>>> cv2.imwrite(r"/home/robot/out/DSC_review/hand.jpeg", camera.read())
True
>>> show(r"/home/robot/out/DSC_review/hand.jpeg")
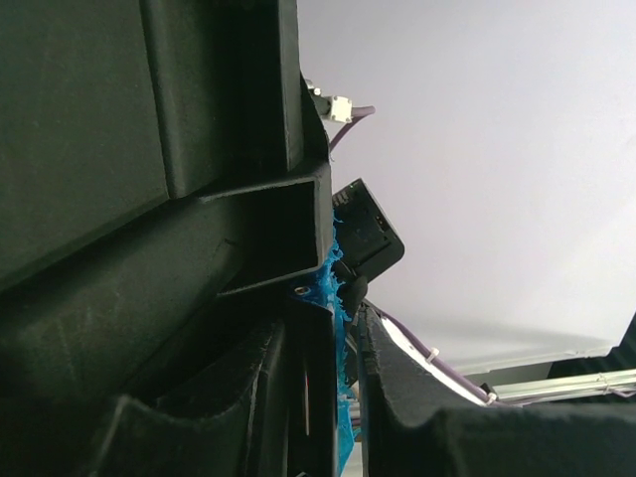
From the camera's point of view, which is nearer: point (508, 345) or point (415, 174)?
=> point (415, 174)
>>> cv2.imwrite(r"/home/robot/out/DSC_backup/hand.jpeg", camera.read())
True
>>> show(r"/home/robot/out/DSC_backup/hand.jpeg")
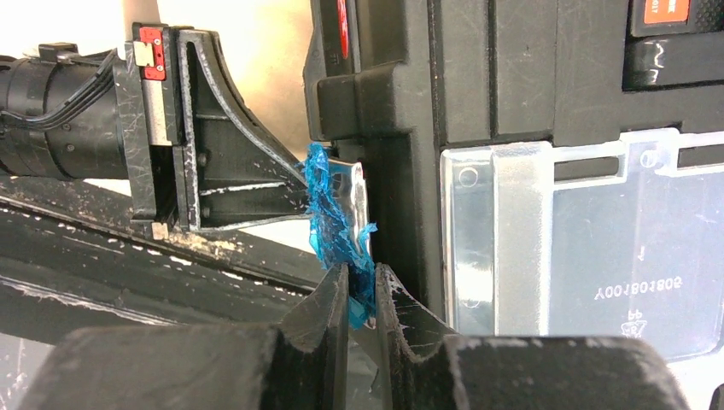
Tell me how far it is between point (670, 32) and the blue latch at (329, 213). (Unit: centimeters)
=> 13.1 cm
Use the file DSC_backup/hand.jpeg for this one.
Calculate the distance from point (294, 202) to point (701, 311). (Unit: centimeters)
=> 19.6 cm
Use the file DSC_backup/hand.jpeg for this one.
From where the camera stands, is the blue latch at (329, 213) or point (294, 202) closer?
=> the blue latch at (329, 213)
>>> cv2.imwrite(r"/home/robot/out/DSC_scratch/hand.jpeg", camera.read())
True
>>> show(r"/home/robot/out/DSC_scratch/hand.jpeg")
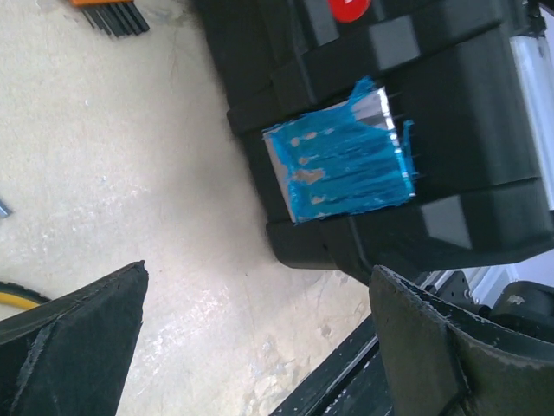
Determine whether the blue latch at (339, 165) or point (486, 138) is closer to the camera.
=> point (486, 138)
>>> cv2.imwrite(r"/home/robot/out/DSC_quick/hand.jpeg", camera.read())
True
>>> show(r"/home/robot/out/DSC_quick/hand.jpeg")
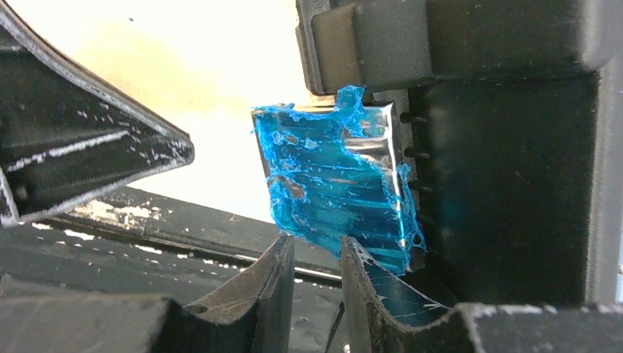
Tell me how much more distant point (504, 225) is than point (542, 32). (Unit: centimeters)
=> 2.9 cm
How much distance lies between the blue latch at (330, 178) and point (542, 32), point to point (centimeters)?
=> 9.1 cm
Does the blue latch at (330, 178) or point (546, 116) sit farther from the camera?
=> the blue latch at (330, 178)
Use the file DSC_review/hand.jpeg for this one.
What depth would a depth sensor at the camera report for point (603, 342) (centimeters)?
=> 84.3 cm
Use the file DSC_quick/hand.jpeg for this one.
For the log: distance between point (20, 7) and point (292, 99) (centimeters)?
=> 16.6 cm
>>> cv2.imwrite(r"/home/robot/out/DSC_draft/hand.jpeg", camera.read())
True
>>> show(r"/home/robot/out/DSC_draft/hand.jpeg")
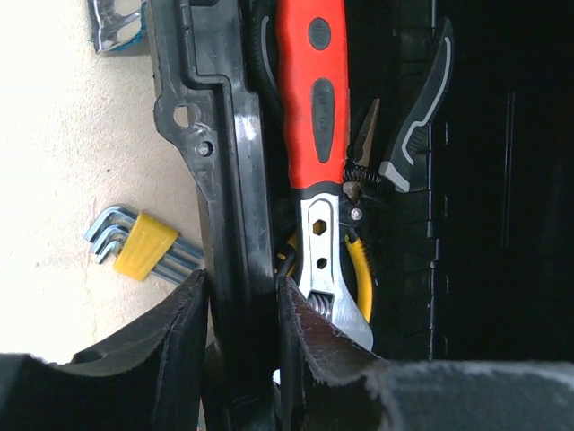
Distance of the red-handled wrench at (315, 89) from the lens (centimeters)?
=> 13.6 cm
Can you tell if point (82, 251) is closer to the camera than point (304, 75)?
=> nope
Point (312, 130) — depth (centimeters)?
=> 13.8 cm
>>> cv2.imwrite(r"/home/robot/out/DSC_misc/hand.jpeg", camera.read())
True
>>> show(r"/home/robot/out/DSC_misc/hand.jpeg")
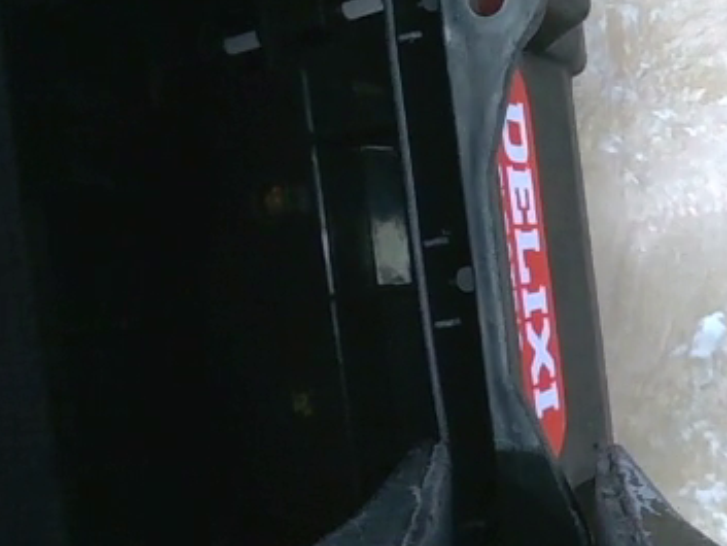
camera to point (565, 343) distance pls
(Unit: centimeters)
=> 14.8 cm
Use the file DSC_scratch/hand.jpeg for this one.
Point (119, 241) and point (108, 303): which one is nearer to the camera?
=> point (108, 303)
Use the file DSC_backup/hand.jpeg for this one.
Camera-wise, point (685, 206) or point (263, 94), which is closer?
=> point (685, 206)
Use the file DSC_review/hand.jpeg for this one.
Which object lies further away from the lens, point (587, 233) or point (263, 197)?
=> point (587, 233)
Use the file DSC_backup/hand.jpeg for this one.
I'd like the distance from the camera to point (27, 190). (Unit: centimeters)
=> 30.7 cm
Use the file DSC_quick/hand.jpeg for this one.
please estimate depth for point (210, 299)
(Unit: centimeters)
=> 8.3 cm
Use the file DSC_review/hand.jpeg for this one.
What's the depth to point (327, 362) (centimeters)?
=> 11.9 cm
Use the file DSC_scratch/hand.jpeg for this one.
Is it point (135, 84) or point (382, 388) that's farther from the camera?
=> point (382, 388)
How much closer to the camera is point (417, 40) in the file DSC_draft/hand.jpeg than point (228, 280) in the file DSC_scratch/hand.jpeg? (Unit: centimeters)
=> 10.7 cm
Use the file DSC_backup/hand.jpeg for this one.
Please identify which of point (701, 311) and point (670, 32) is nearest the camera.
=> point (670, 32)
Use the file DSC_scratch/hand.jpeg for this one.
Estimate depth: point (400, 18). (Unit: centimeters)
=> 19.4 cm
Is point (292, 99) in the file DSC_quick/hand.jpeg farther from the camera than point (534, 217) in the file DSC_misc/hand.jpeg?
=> yep
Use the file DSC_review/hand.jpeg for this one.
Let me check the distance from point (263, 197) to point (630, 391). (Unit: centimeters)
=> 115.6 cm
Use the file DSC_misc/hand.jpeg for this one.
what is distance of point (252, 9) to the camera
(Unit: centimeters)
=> 20.9 cm
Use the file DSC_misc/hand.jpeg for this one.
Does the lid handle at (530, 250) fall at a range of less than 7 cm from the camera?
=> nope
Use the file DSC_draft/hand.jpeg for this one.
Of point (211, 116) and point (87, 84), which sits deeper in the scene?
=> point (87, 84)
